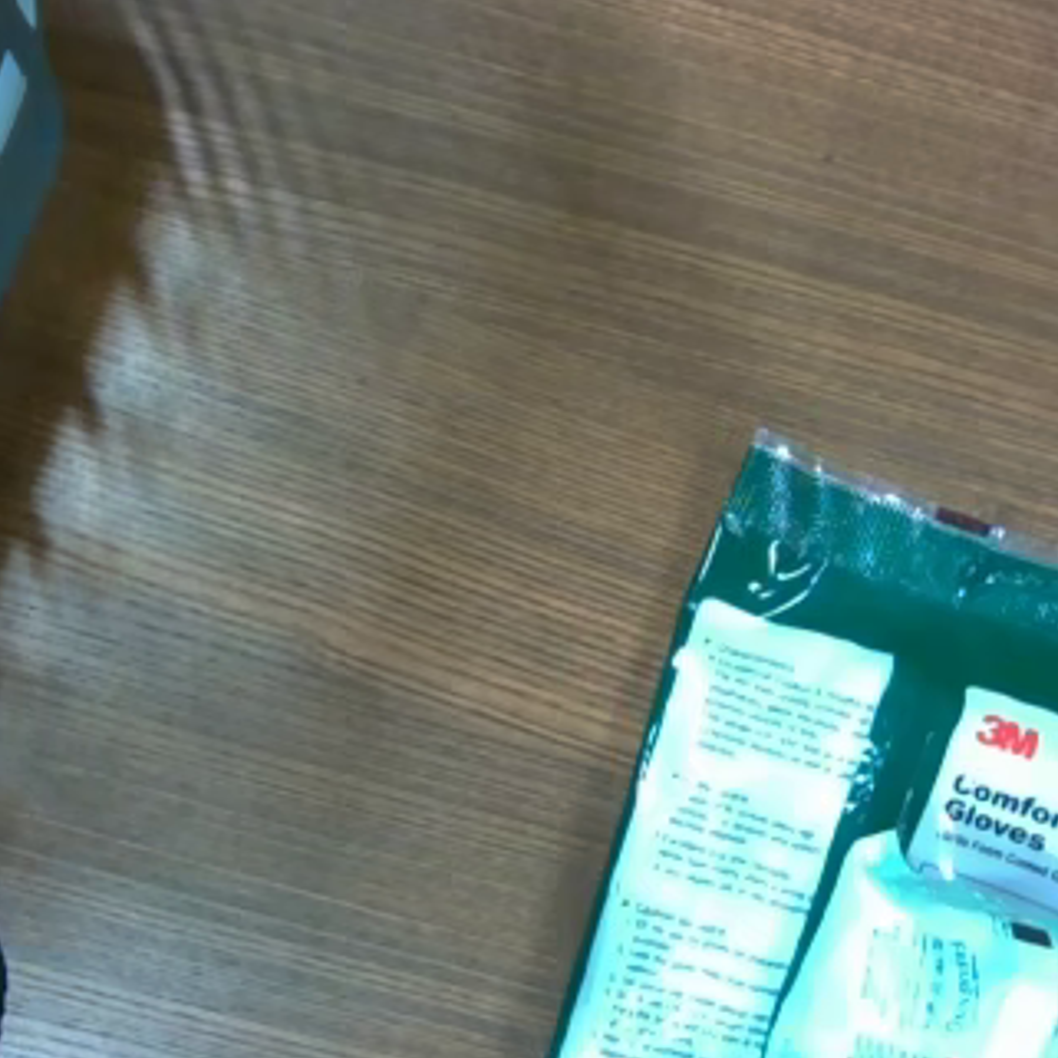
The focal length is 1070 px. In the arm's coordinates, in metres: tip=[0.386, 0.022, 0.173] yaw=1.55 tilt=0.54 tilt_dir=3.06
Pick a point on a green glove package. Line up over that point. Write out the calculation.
Green glove package: at (911, 759)
Where the gripper would land: (529, 755)
Offset right in the picture ≈ 0.097 m
Offset up in the picture ≈ 0.001 m
Picture right, in the arm's axes = (cos(yaw), sin(yaw)) = (cos(1.55), sin(1.55)) = (0.021, 1.000)
Picture up, in the arm's axes = (-sin(yaw), cos(yaw)) = (-1.000, 0.021)
Move = offset right × picture right + offset up × picture up = 0.097 × (0.021, 1.000) + 0.001 × (-1.000, 0.021) = (0.001, 0.097) m
Target = tip + move = (0.386, 0.022) + (0.001, 0.097) = (0.387, 0.119) m
Distance to move = √(0.001² + 0.097²) = 0.097 m
Lined up before moving (within 0.02 m)? 0.097 ≥ 0.02, so no
